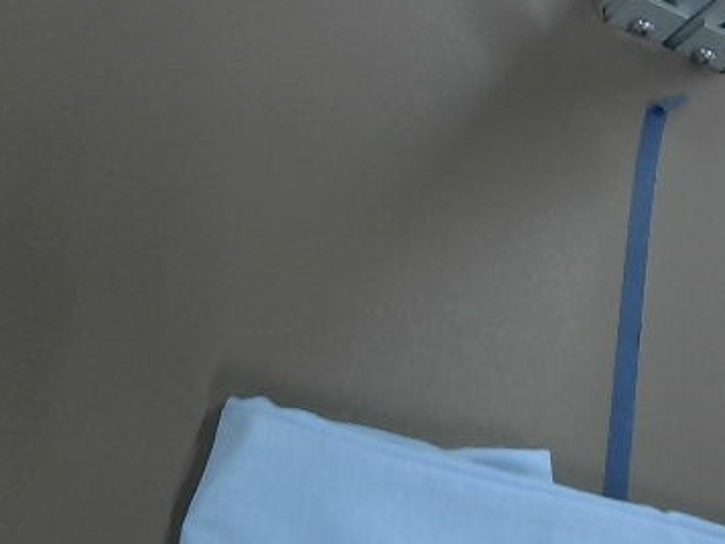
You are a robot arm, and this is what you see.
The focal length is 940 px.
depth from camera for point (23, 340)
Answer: ~0.277 meters
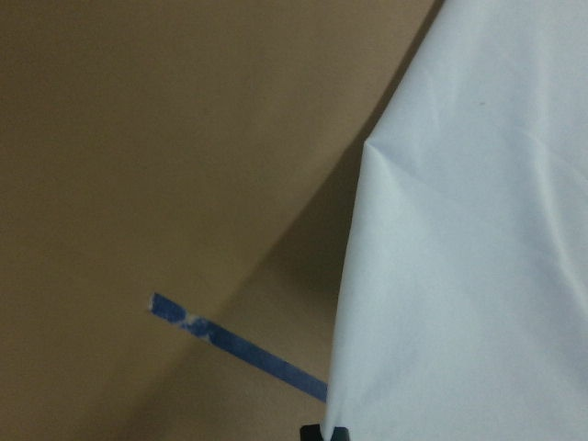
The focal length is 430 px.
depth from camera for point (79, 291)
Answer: ~0.205 meters
